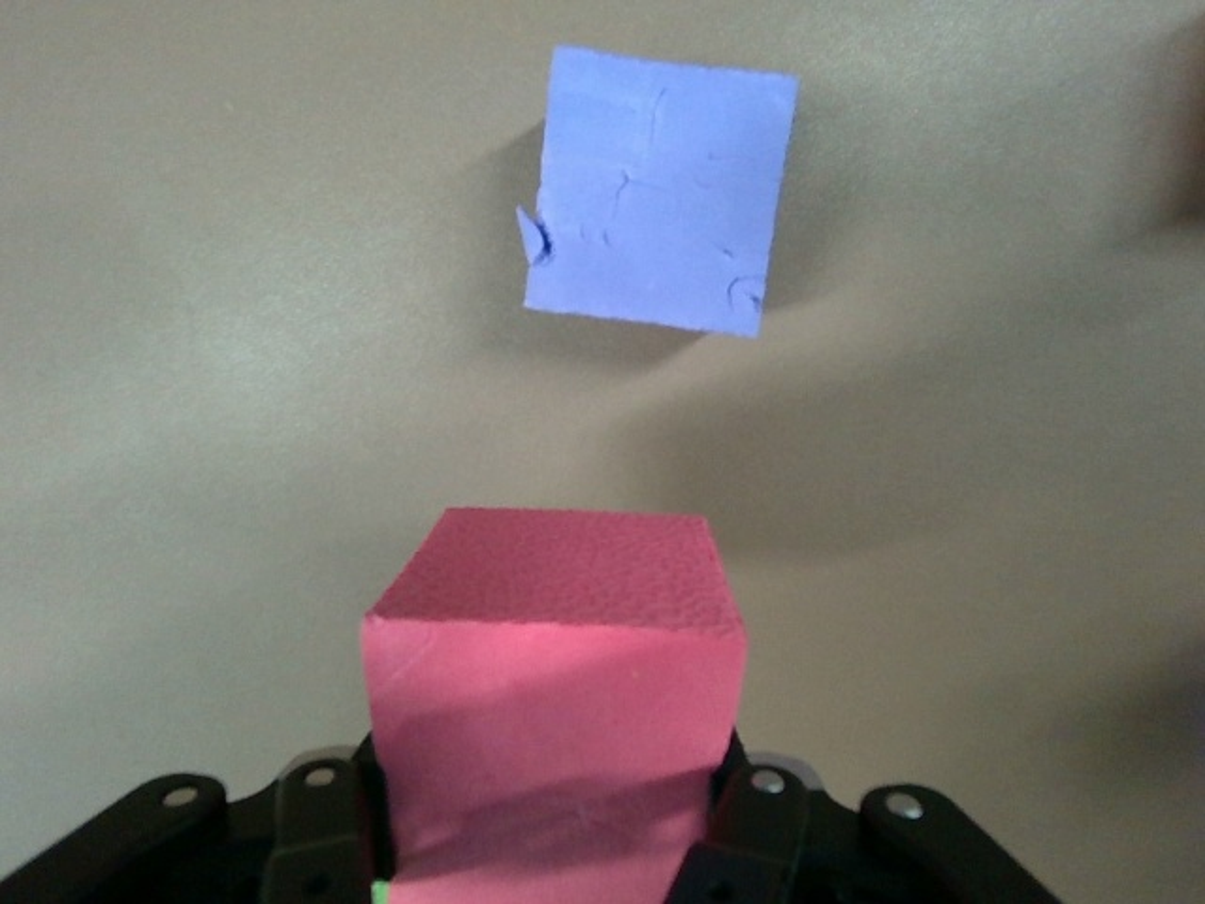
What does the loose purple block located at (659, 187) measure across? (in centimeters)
5.9 cm.
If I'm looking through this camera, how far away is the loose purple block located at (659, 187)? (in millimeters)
177 mm.
